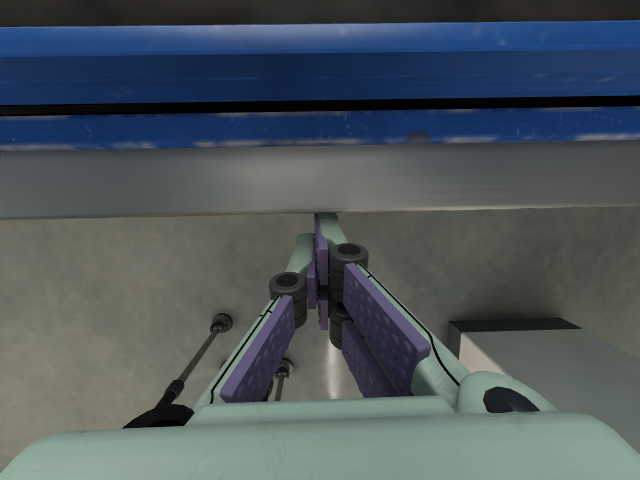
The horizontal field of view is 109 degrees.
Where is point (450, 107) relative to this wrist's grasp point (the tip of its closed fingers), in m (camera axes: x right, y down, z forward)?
(0.106, -0.116, 0.054)

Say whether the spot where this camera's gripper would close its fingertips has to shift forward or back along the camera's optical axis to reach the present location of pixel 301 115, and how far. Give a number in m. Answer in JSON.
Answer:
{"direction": "back", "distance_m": 0.019}

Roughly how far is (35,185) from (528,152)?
9.91 inches

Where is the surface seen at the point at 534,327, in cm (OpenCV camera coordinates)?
(100.1, 40.8, 107.6)

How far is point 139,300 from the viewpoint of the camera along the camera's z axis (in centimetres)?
110.2

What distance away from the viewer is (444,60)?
0.08 m

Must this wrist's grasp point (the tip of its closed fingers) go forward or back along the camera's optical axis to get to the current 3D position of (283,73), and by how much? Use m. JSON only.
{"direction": "back", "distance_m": 0.047}

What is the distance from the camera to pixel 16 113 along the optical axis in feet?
0.54

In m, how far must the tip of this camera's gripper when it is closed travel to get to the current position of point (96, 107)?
0.18

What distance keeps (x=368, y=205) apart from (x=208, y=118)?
0.09 m

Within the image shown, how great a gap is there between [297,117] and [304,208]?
4.4 cm

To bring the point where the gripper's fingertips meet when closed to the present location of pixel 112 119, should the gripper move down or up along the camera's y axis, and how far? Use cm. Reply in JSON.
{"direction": "up", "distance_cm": 6.7}

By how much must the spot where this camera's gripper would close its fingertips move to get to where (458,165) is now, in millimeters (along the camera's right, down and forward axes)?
(73, -49, -11)

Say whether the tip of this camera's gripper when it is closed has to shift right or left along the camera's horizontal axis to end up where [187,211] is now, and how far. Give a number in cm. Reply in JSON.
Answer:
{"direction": "left", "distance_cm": 6.7}

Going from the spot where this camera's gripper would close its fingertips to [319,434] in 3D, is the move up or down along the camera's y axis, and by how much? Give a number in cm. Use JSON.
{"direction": "down", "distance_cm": 1.6}

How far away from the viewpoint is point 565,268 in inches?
43.87

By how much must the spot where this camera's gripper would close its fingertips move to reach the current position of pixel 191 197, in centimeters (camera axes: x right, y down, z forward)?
(-6.5, -3.2, -1.1)

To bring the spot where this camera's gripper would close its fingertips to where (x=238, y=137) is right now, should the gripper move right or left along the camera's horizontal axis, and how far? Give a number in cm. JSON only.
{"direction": "left", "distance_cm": 3.8}

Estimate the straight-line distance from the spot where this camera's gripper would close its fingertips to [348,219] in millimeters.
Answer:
938

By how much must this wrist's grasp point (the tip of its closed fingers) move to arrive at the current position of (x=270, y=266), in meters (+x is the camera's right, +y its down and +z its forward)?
(-0.231, 0.115, 0.955)
